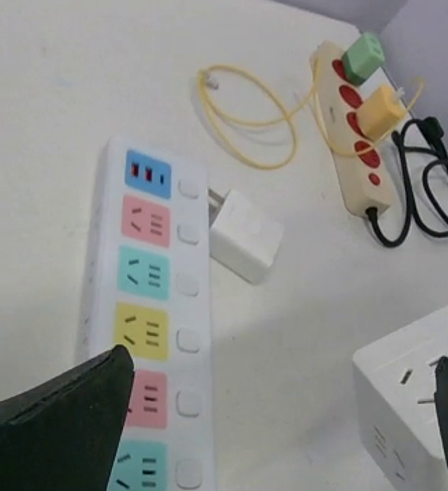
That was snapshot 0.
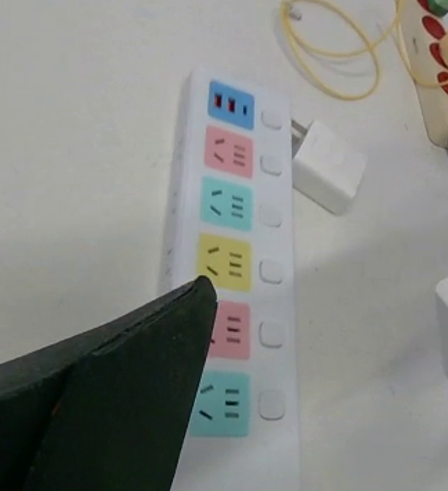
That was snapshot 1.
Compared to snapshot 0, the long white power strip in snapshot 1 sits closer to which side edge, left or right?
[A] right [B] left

A

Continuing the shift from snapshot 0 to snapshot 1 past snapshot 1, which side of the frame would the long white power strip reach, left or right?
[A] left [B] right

B

